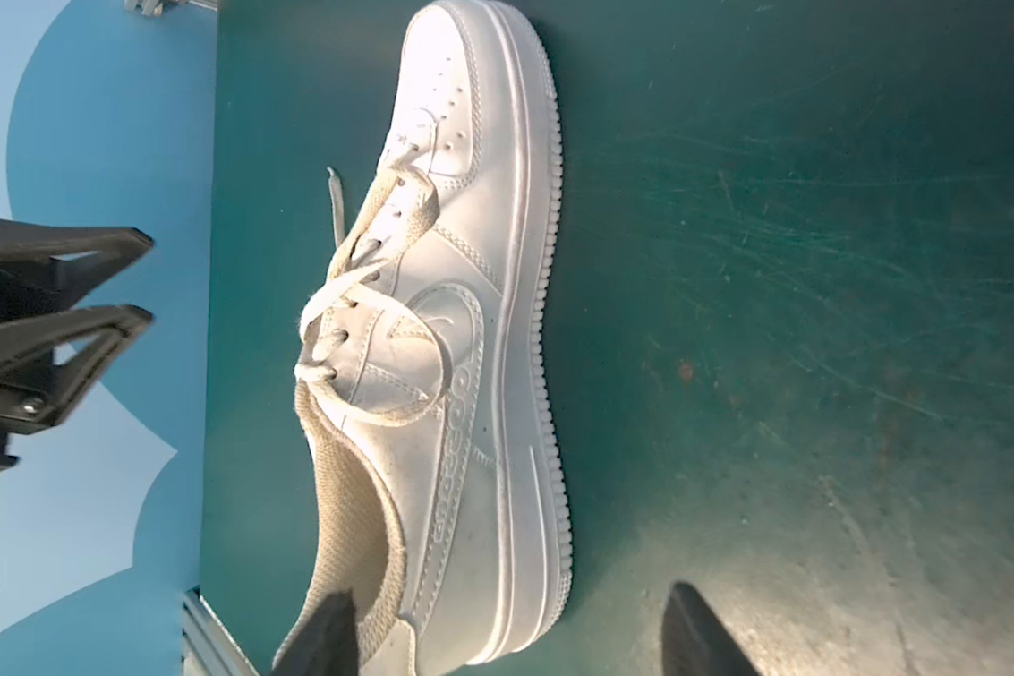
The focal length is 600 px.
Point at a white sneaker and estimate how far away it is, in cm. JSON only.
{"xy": [423, 411], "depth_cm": 21.6}
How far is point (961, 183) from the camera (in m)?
0.161
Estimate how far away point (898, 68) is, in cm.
17.4
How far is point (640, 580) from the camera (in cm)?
23.3
